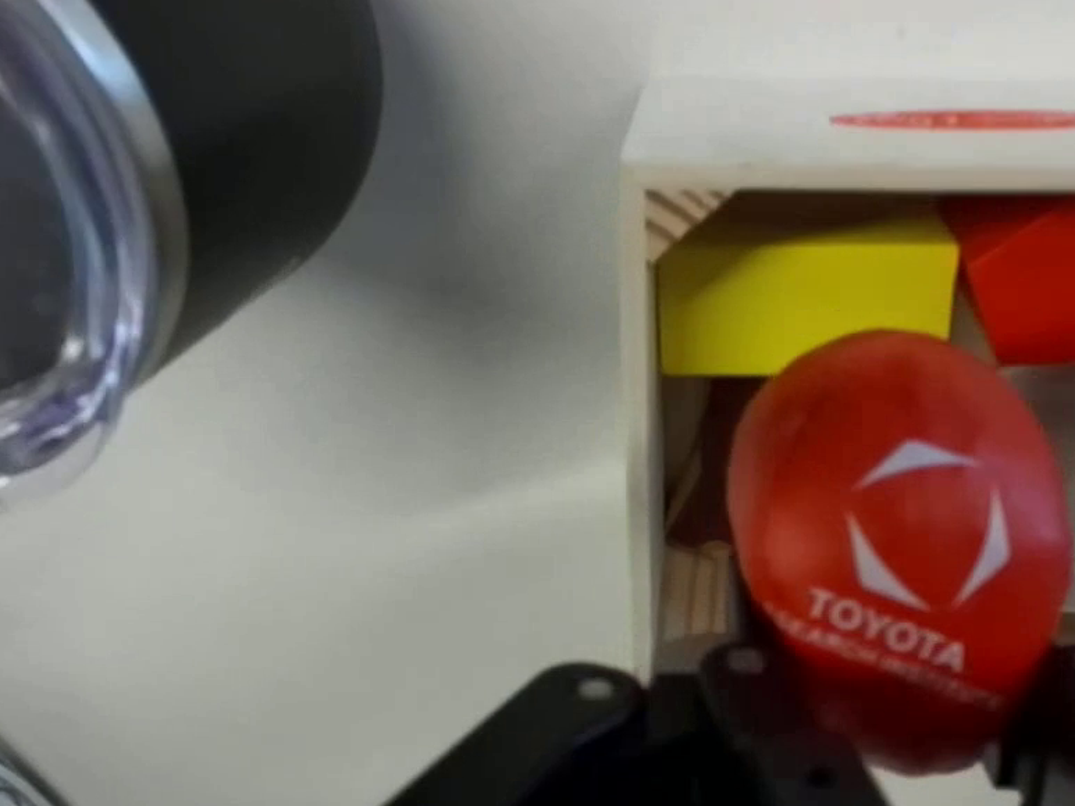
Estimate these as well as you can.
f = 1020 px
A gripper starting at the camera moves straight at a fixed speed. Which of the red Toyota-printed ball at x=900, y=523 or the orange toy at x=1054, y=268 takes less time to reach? the red Toyota-printed ball
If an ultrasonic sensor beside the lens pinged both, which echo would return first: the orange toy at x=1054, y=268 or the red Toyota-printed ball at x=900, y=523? the red Toyota-printed ball
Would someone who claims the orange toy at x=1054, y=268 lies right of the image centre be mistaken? no
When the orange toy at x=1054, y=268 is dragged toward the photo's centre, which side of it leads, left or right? left
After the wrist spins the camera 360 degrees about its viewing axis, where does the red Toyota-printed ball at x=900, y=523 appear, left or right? right
